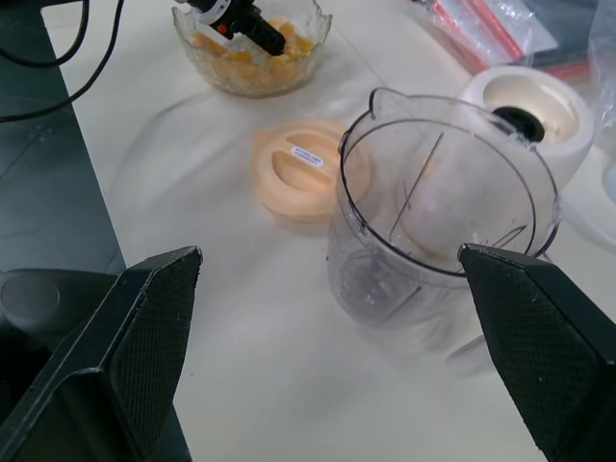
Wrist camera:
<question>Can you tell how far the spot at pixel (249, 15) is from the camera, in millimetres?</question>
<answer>Maybe 433 mm.</answer>
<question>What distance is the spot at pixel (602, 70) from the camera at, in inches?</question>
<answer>It's roughly 19.3 in from the lens.</answer>
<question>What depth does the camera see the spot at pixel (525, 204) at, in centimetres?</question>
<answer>Roughly 23.8 cm.</answer>
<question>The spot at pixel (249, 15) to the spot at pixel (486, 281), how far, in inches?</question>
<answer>Somewhere around 17.5 in.</answer>
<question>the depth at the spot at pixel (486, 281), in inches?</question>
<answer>About 3.4 in from the camera.</answer>
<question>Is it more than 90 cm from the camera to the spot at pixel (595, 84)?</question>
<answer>No</answer>
